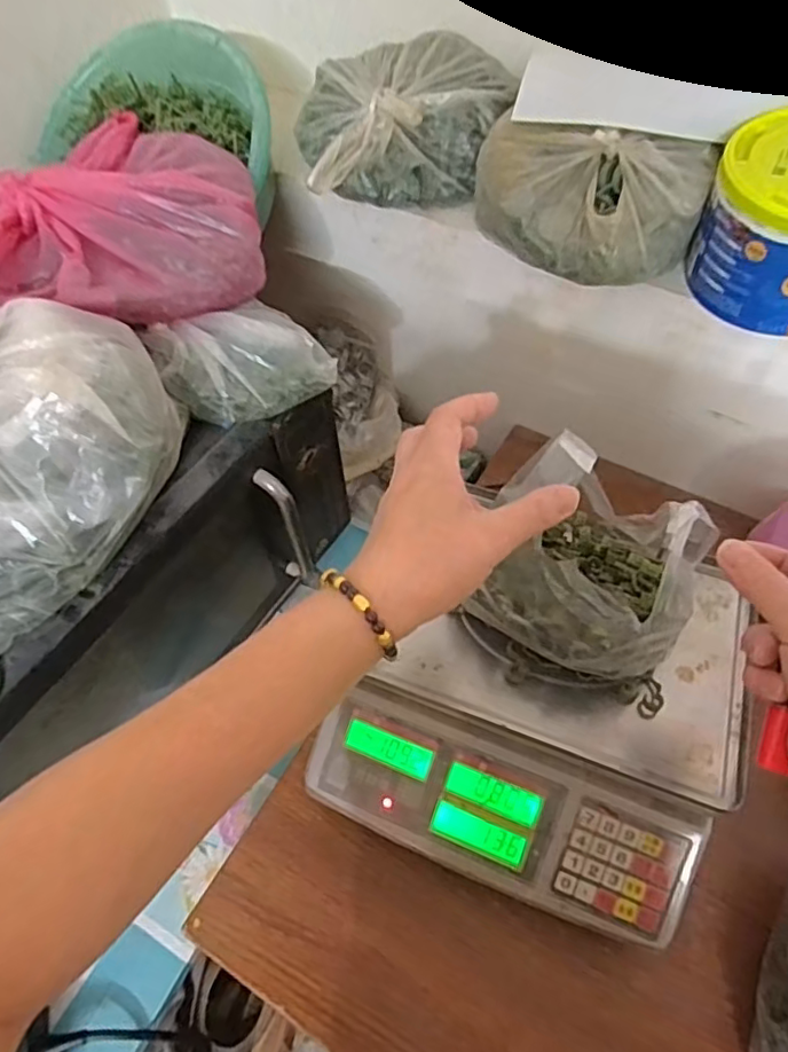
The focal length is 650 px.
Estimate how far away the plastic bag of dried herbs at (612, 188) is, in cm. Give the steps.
Edge pixels: (474, 183), (699, 220)
True span: about 18.7 cm
Span in the image = sqrt((699 - 474)^2 + (220 - 183)^2) = 228 px
Depth = focal length * true span / span in the image = 650 * 18.7 / 228 = 53.3 cm
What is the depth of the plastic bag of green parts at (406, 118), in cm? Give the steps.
Edge pixels: (302, 106), (512, 104)
True span: about 20.1 cm
Span in the image = sqrt((512 - 302)^2 + (106 - 104)^2) = 210 px
Depth = focal length * true span / span in the image = 650 * 20.1 / 210 = 62.2 cm
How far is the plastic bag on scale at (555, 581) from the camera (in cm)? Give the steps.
Edge pixels: (497, 495), (693, 604)
True span: about 14.9 cm
Span in the image = sqrt((693 - 497)^2 + (604 - 495)^2) = 224 px
Depth = focal length * true span / span in the image = 650 * 14.9 / 224 = 43.2 cm
